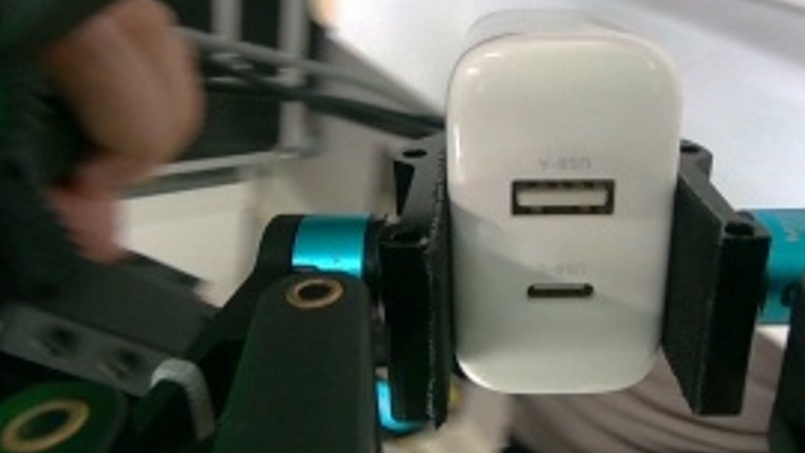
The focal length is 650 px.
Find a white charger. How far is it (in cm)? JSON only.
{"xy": [564, 93], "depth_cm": 8.7}
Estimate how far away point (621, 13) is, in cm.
30.9
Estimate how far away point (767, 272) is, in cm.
8.5
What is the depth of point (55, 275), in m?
0.118
